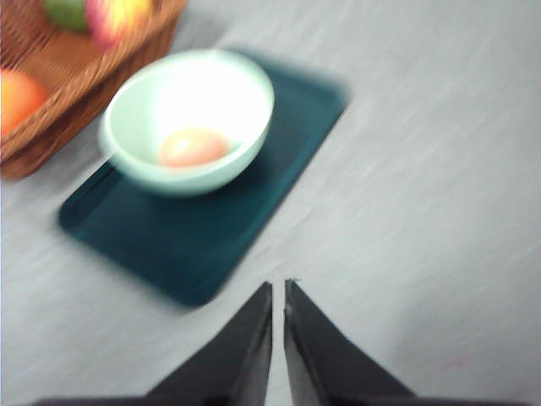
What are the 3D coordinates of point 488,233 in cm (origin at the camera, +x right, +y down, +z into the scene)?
(17.0, 2.6, 31.1)

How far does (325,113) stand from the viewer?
1.266ft

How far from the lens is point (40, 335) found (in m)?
0.277

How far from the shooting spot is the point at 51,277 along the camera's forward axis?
302 mm

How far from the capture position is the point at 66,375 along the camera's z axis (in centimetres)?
26.2

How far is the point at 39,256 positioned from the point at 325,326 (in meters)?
0.302

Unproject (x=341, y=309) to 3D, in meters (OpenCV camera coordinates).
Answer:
(0.047, 0.079, 0.282)

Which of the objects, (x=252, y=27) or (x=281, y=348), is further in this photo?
(x=252, y=27)

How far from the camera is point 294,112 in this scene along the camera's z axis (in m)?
0.390

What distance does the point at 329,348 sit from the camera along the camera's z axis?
3.24 inches

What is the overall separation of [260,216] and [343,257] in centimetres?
7.6

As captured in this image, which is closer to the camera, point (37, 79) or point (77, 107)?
point (77, 107)

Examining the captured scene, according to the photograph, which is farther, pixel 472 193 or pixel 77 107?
pixel 77 107

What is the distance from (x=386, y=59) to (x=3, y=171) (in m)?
0.399

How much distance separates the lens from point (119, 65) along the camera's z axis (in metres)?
0.380

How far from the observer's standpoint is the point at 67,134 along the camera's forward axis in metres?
0.374

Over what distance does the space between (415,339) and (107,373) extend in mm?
213

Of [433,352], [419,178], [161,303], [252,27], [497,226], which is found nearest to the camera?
[433,352]

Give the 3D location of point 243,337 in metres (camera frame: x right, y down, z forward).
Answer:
(-0.008, 0.031, 0.087)

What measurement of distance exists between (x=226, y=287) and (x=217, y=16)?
368 millimetres

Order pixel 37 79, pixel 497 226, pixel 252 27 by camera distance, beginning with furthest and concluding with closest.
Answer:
pixel 252 27
pixel 37 79
pixel 497 226

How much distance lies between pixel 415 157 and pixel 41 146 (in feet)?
1.123

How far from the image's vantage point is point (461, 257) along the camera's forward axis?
0.301 meters
